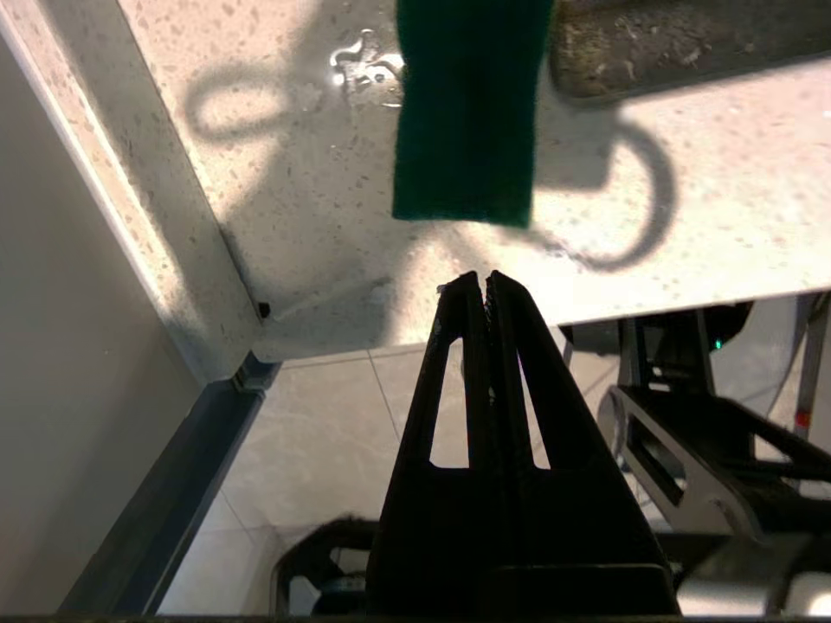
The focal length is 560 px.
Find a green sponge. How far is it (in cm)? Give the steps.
Pixel: (471, 40)
Edges: (401, 110), (534, 113)
Apparent size = √((534 − 401)² + (113 − 110)²) = 133 px
True size ≈ 5.1 cm
Depth = focal length × true size ÷ apparent size = 560 × 5.1 ÷ 133 = 21.5 cm
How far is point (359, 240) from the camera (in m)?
0.255
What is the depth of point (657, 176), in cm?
22.6
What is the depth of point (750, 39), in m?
0.204
